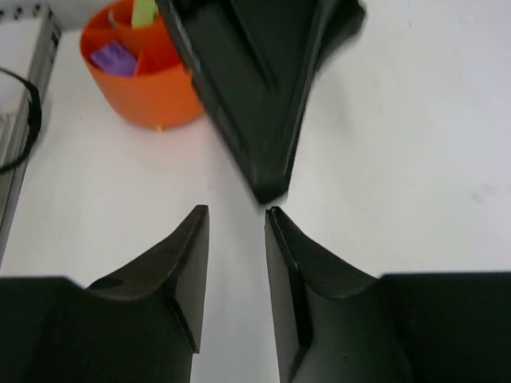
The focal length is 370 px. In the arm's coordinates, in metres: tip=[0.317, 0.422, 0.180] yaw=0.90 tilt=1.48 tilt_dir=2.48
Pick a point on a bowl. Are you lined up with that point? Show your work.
Bowl: at (158, 95)
Spot straight below the gripper: (256, 323)
Error right in the image ≈ -0.087 m
Error up in the image ≈ 0.199 m
Image right, in the arm's axes = (cos(yaw), sin(yaw)) = (cos(0.90), sin(0.90)) = (0.622, 0.783)
Image up, in the arm's axes = (-sin(yaw), cos(yaw)) = (-0.783, 0.622)
Move = error right × image right + error up × image up = -0.087 × (0.622, 0.783) + 0.199 × (-0.783, 0.622) = (-0.210, 0.056) m
Target = tip + move = (0.317, 0.422) + (-0.210, 0.056) = (0.107, 0.478) m
Length of the move = √((-0.210)² + 0.056²) = 0.217 m
Lined up (within 0.02 m)? 0.217 ≥ 0.02, so no
